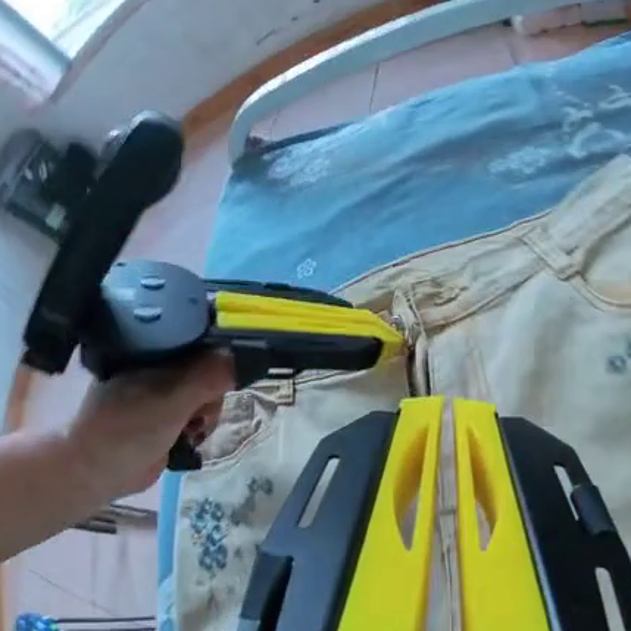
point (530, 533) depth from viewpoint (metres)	0.062
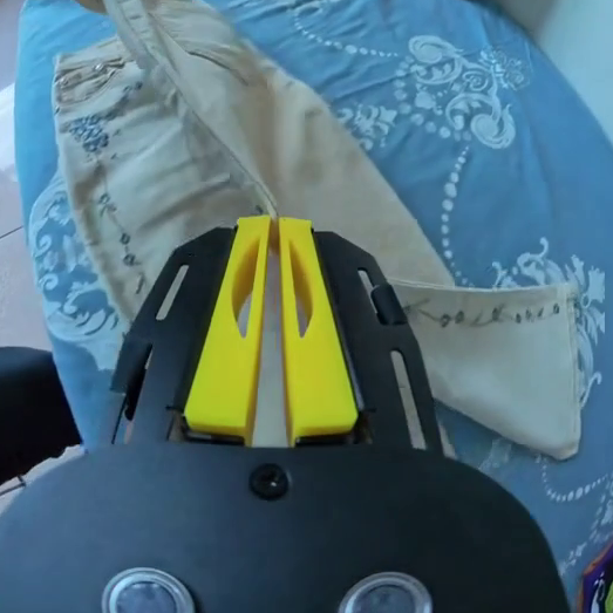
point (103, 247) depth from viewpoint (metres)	0.282
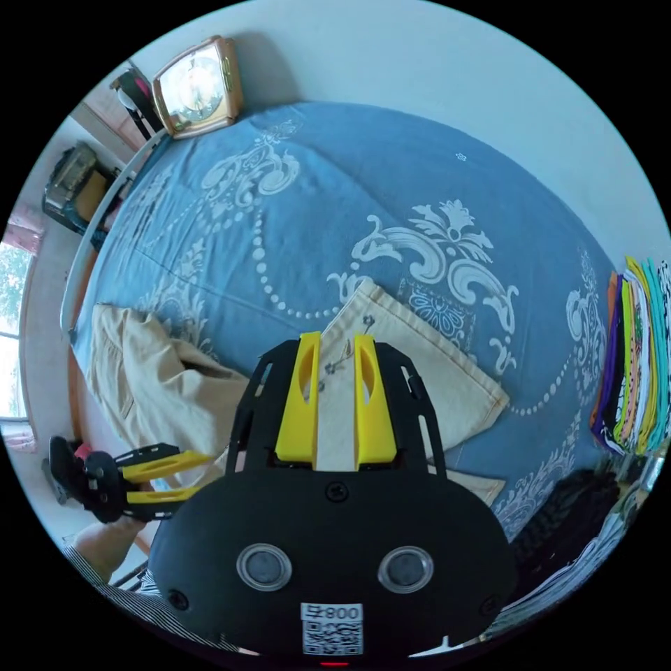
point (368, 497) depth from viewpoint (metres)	0.043
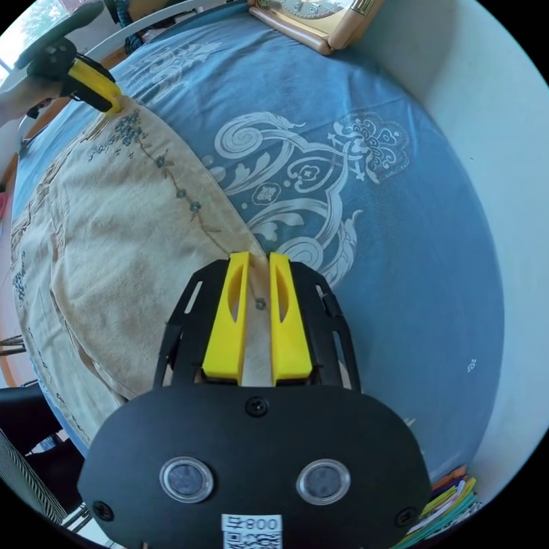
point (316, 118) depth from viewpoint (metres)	0.177
